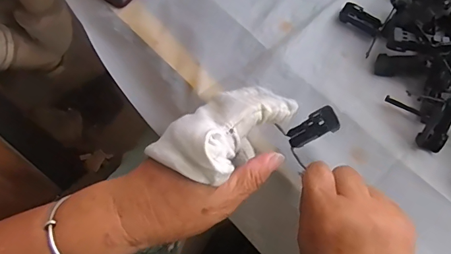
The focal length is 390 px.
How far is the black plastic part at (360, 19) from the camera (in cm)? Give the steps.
Edge pixels: (340, 10), (380, 30)
Real size: about 4.9 cm
Size in pixels = sqrt((380 - 340)^2 + (30 - 10)^2) = 45 px
Depth = focal length * real size / size in pixels = 390 * 4.9 / 45 = 42.5 cm
